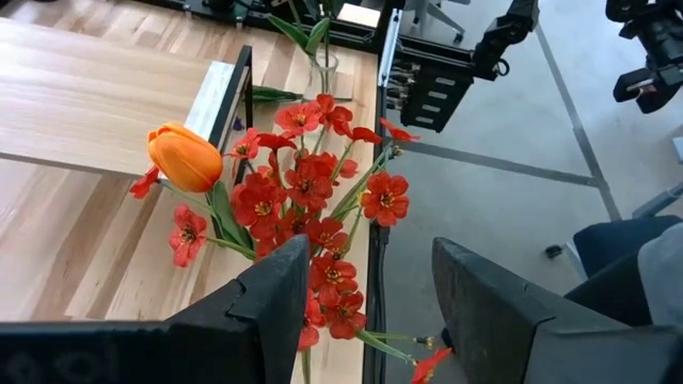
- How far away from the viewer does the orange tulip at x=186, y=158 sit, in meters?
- It's 0.193 m away.
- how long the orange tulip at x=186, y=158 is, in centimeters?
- About 4.4 cm, I think.
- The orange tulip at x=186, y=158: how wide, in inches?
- Somewhere near 1.1 in.
